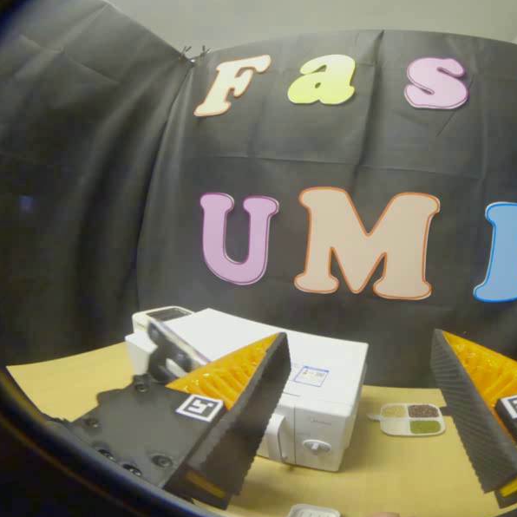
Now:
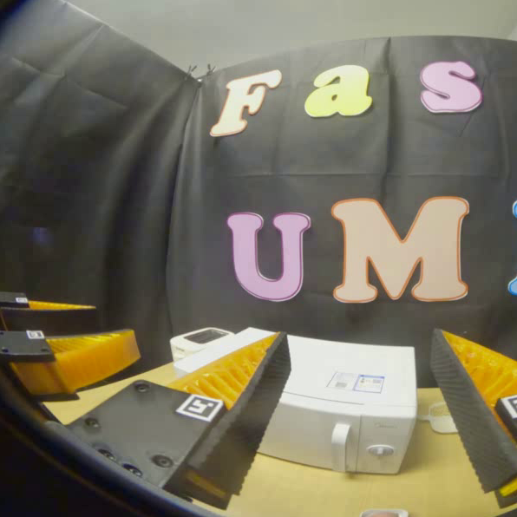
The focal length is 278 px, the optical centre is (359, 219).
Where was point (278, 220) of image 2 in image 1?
[248, 203]
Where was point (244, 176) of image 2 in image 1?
[221, 157]
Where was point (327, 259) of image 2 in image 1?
[291, 246]
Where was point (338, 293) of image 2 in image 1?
[299, 282]
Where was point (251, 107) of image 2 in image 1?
[237, 90]
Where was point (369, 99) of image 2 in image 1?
[352, 89]
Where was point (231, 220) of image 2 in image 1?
[203, 200]
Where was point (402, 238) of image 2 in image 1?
[368, 231]
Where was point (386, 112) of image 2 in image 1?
[367, 103]
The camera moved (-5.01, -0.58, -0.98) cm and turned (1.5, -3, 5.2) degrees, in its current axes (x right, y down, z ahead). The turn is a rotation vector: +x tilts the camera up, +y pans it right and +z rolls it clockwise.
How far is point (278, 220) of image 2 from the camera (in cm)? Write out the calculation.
Same point in image 1: (248, 203)
Lens distortion: too large to triangulate
Depth by eye ≈ 81.1 cm
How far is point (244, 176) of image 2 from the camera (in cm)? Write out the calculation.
Same point in image 1: (221, 157)
Lens distortion: too large to triangulate
Depth by eye ≈ 86.5 cm
